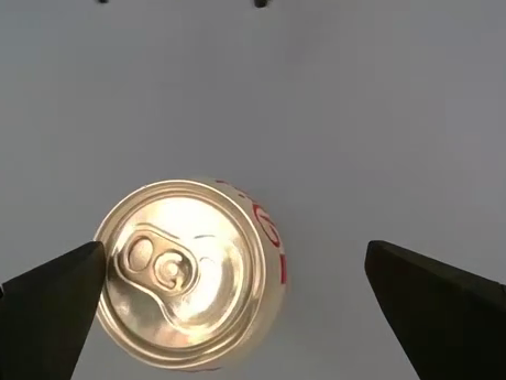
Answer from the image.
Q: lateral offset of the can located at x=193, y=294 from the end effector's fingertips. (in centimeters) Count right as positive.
-1.3
